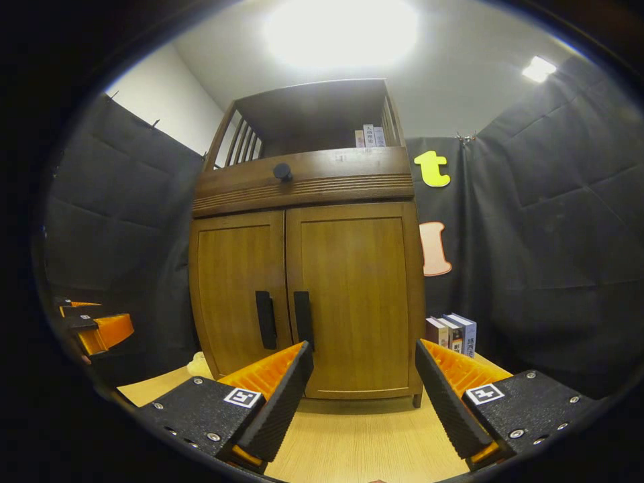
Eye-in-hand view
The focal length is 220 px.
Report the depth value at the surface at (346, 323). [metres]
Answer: 0.412 m
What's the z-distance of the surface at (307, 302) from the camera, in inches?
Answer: 16.0 in
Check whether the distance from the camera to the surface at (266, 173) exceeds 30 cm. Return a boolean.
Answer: True
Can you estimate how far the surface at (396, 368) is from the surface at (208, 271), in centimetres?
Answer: 51.1 cm
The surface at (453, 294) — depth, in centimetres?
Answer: 95.0 cm
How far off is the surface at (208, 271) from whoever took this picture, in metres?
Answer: 0.481 m
